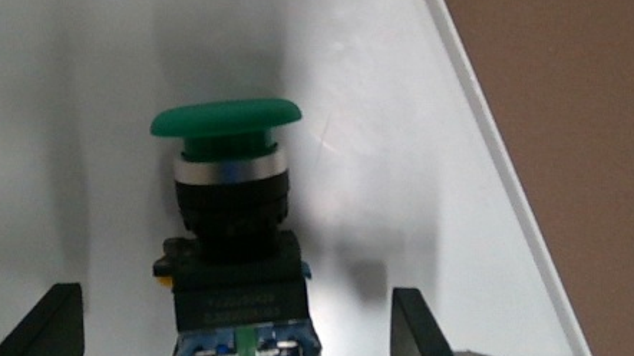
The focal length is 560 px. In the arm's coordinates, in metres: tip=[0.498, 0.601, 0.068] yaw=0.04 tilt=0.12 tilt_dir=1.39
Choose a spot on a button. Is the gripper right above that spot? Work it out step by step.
Button: at (234, 243)
Spot straight below the gripper: (242, 303)
Error right in the picture ≈ -0.001 m
Error up in the picture ≈ 0.023 m
Picture right, in the arm's axes = (cos(yaw), sin(yaw)) = (cos(0.04), sin(0.04)) = (0.999, 0.040)
Picture up, in the arm's axes = (-sin(yaw), cos(yaw)) = (-0.040, 0.999)
Move = error right × picture right + error up × picture up = -0.001 × (0.999, 0.040) + 0.023 × (-0.040, 0.999) = (-0.002, 0.023) m
New position = tip + move = (0.498, 0.601) + (-0.002, 0.023) = (0.496, 0.624) m
Distance to move = √((-0.002)² + 0.023²) = 0.023 m
Lined up (within 0.02 m)? 0.023 ≥ 0.02, so no
